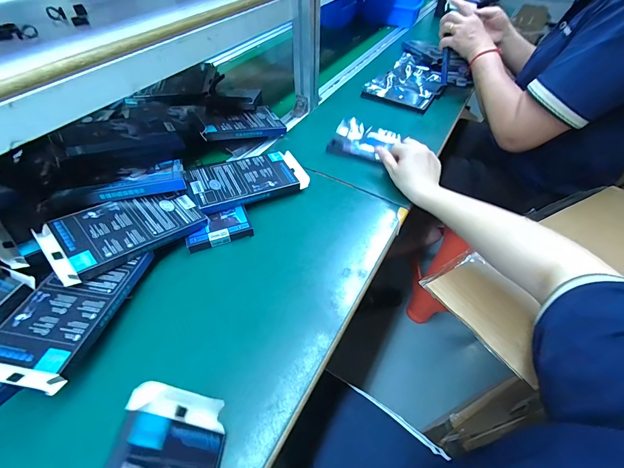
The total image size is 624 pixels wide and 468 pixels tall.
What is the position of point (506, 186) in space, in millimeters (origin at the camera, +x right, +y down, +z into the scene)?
(491, -119, 765)

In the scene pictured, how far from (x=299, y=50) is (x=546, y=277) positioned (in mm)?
576

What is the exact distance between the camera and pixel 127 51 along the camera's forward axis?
349mm

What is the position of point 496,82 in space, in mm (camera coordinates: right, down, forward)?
(395, -324, 645)

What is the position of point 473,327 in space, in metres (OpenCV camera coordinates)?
(0.218, 0.126, 0.407)

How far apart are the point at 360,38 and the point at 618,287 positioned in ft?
3.925

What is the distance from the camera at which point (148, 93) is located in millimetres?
673

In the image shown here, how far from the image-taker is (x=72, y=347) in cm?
30.8

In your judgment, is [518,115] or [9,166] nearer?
[9,166]

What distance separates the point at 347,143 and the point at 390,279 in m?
0.690

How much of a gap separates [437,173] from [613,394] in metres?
0.371

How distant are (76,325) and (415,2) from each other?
131.7cm

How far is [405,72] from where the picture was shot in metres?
0.814

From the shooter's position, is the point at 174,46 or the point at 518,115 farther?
the point at 518,115

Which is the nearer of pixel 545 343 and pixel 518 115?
pixel 545 343

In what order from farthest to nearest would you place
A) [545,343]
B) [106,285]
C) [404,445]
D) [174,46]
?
[404,445], [174,46], [106,285], [545,343]

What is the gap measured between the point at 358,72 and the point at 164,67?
2.027 ft

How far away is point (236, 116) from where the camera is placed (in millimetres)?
596

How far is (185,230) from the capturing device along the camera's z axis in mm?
425

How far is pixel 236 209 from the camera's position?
0.475 metres

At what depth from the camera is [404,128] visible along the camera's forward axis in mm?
654

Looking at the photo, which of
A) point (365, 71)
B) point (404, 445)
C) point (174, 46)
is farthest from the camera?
point (365, 71)

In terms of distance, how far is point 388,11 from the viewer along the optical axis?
3.583 feet
